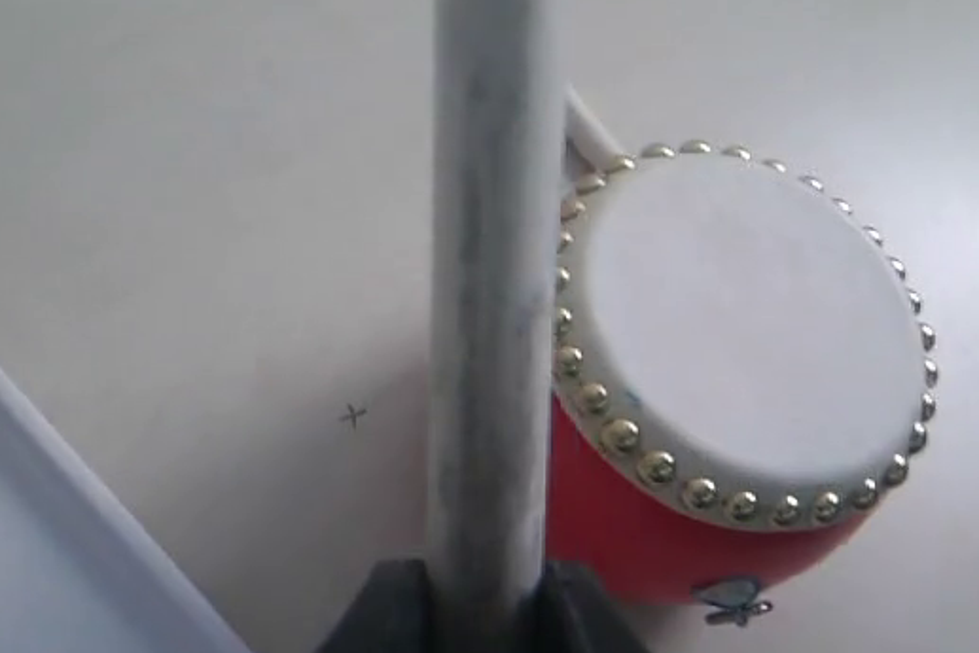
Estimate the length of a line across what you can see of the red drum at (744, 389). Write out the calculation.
True size ≈ 13.8 cm
Opposite edges: (735, 621), (753, 158)
Apparent size = √((753 - 735)² + (621 - 158)²) = 463 px
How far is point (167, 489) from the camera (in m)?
0.298
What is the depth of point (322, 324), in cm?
33.8
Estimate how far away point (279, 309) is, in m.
0.336
